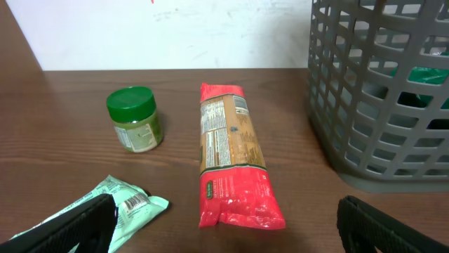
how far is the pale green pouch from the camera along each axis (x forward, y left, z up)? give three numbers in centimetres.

(24.0, 9.2, -8.4)

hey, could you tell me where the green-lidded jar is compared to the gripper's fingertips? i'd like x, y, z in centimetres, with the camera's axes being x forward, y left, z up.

(22.1, 13.3, 6.7)

